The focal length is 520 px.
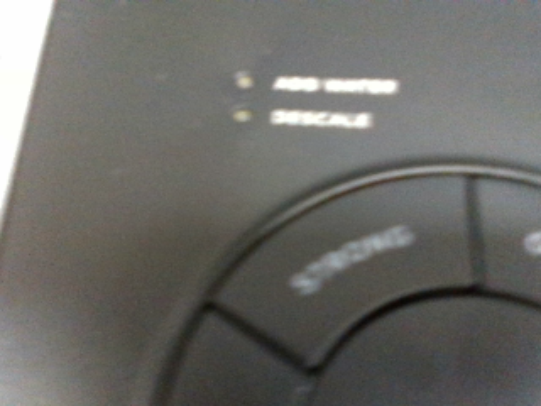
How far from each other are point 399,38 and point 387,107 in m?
0.01

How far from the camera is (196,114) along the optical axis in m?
0.06

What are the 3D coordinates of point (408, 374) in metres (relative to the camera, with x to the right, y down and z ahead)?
(0.013, 0.017, 0.052)

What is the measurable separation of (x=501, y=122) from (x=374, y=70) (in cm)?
1.6

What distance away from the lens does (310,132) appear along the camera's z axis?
0.205 feet

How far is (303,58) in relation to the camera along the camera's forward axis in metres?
0.07

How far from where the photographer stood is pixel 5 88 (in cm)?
6.8

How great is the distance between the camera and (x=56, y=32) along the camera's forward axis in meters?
0.07

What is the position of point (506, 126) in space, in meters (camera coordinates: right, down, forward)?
(0.027, -0.009, 0.061)

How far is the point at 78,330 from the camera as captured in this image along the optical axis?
5.6 centimetres

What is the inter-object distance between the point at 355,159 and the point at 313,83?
12 mm

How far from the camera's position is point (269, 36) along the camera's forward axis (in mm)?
68

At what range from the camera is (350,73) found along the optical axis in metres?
0.07

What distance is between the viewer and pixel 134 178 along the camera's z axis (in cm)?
6.2

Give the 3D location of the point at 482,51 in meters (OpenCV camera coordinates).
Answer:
(0.025, -0.019, 0.065)

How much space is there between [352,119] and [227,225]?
0.065ft
